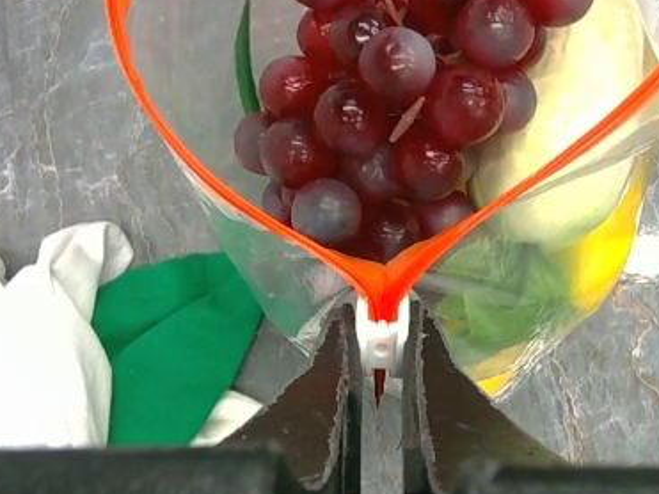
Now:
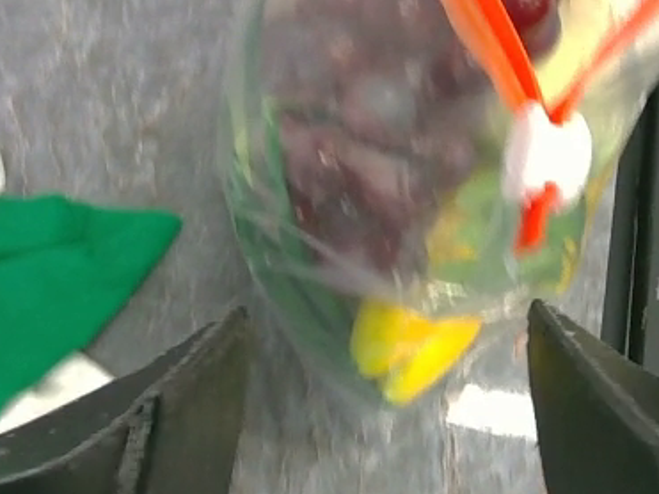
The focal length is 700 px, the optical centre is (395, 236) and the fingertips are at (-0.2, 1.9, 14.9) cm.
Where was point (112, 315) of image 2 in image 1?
[247, 350]
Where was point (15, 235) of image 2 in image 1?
[150, 304]
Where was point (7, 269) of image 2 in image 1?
[153, 337]
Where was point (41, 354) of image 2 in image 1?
[201, 403]
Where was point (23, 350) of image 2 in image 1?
[186, 404]
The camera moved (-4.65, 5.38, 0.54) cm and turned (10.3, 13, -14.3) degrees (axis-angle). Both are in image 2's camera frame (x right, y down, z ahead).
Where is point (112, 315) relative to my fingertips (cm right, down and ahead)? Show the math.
Same point in image 1: (247, 350)
Lens distortion: small
With the camera's turn undone = (247, 350) rotated by (-10.3, -13, 14.3) degrees = (15, 432)
Disparity in y = 432 - 315 = 117 px
Pixels from centre = 432 - 236 = 196 px
Depth = (focal length * move down - pixels from centre * move ahead) / disparity = (700 * 5.38 - 196 * 0.54) / 117 = (3766 - 105.84) / 117 = 3660.16 / 117 = 31.3 cm
Right of the camera: about -12.8 cm
Down from the camera: about 3.6 cm
Offset = (right, down, depth) - fingertips = (-12.8, 3.6, 31.3) - (-0.2, 1.9, 14.9) = (-12.6, 1.7, 16.4) cm
Would closing now pinch that exact spot? no
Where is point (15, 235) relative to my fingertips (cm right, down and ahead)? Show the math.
Same point in image 1: (150, 304)
Lens distortion: small
With the camera's turn undone = (150, 304) rotated by (-10.3, -13, 14.3) degrees = (-85, 355)
Disparity in y = 355 - 235 = 120 px
Pixels from centre = 355 - 236 = 119 px
Depth = (focal length * move down - pixels from centre * move ahead) / disparity = (700 * 5.38 - 119 * 0.54) / 120 = (3766 - 64.26) / 120 = 3701.74 / 120 = 30.8 cm
Right of the camera: about -16.9 cm
Down from the camera: about -0.1 cm
Offset = (right, down, depth) - fingertips = (-16.9, -0.1, 30.8) - (-0.2, 1.9, 14.9) = (-16.7, -2.0, 15.9) cm
Would closing now pinch that exact spot? no
